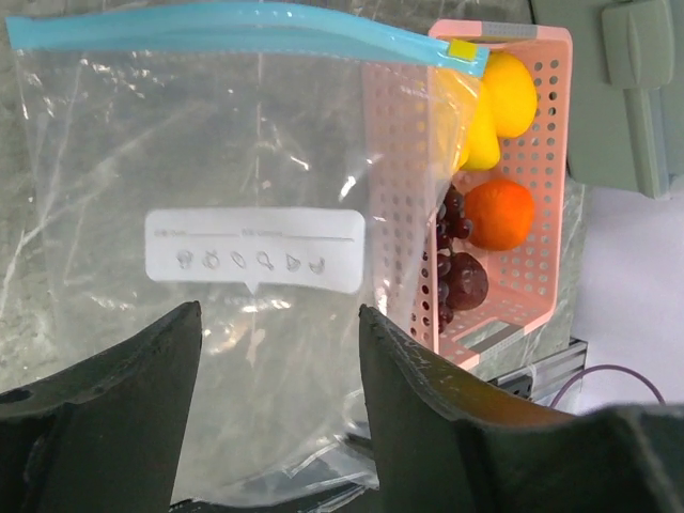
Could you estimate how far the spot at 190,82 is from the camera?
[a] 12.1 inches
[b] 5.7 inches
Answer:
[a] 12.1 inches
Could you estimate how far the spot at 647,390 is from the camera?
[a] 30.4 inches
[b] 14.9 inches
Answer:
[a] 30.4 inches
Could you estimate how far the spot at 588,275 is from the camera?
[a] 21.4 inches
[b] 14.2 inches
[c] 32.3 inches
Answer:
[c] 32.3 inches
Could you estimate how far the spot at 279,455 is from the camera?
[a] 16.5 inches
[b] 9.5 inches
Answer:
[a] 16.5 inches
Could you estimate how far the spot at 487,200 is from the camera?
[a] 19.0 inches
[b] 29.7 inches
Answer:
[a] 19.0 inches
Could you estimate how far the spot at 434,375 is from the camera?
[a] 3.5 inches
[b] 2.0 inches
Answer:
[a] 3.5 inches
